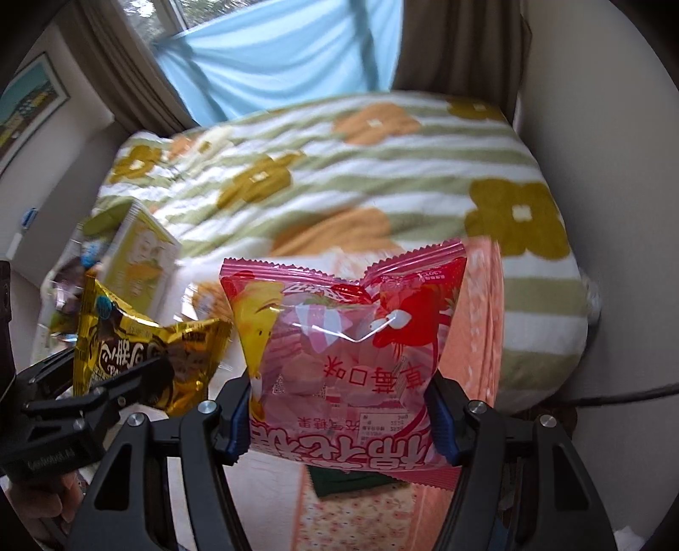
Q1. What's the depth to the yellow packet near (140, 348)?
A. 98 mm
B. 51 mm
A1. A. 98 mm

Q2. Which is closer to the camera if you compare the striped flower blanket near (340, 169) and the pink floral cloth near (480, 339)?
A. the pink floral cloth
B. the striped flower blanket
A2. A. the pink floral cloth

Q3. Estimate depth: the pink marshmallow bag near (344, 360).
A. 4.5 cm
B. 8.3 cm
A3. B. 8.3 cm

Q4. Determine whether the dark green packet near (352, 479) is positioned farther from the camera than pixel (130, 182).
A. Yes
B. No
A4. B. No

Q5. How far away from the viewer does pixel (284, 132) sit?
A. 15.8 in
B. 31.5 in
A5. B. 31.5 in

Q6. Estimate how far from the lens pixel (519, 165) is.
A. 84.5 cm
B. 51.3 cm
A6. B. 51.3 cm

